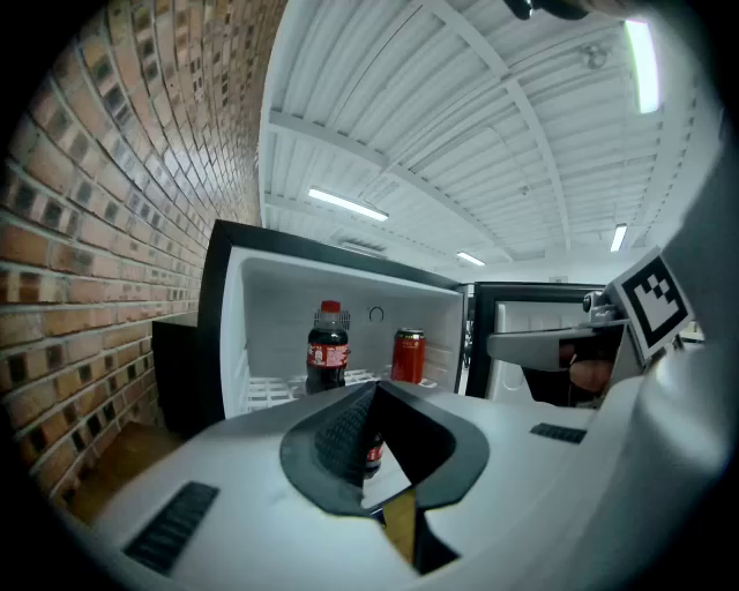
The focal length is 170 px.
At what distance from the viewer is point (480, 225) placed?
2.64 m

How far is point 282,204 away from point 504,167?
10.026 ft

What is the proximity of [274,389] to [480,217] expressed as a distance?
3269 mm

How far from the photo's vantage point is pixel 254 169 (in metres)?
1.19

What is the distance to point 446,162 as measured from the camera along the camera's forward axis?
1.53 m

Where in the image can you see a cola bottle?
[326, 351]

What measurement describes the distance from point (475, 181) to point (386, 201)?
1.25 meters

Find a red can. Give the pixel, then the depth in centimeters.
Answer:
(408,356), 32.2 centimeters

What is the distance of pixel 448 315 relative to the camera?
34.4cm

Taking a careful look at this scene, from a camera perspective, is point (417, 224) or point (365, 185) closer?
point (365, 185)

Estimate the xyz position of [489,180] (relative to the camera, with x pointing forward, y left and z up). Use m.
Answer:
(1.639, -1.410, 1.366)

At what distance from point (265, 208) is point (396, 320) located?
2948mm

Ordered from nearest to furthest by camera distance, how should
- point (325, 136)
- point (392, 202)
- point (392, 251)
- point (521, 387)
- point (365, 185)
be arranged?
point (521, 387), point (325, 136), point (365, 185), point (392, 202), point (392, 251)

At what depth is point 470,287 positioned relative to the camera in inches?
12.91

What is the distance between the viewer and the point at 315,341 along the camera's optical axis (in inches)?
9.04

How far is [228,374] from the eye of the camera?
11.9cm

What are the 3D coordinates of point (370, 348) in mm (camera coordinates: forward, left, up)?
(438, 4, -140)

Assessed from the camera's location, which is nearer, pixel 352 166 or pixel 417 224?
pixel 352 166

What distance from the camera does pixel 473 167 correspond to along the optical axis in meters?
1.51
